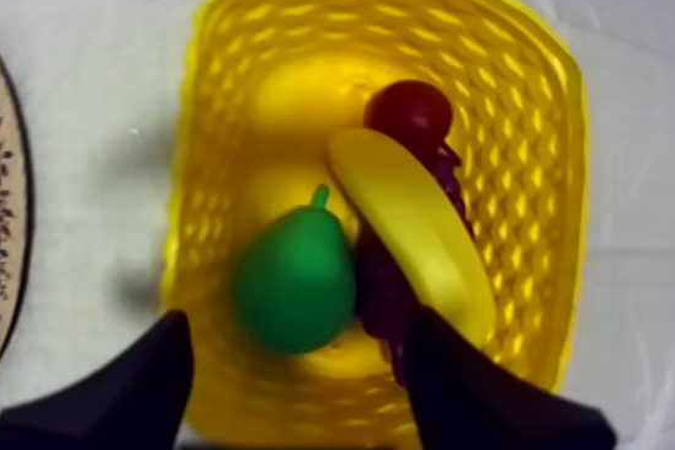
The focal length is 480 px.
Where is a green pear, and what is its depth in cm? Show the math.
Pixel: (292, 282)
Edges: (245, 328), (348, 247)
Size in pixels = √((348 - 245)² + (328 - 247)²) = 131 px
Actual size ≈ 6.2 cm
Distance from the camera = focal length · actual size / size in pixels = 480 · 6.2 / 131 = 22.7 cm
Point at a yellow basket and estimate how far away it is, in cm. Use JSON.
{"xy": [562, 171], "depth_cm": 20.9}
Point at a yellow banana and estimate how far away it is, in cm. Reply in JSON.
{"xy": [414, 239], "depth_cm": 20.3}
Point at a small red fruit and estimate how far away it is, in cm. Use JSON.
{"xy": [408, 109], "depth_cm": 24.0}
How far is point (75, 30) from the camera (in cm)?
25.2
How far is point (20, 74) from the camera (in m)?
0.247
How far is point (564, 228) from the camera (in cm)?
20.5
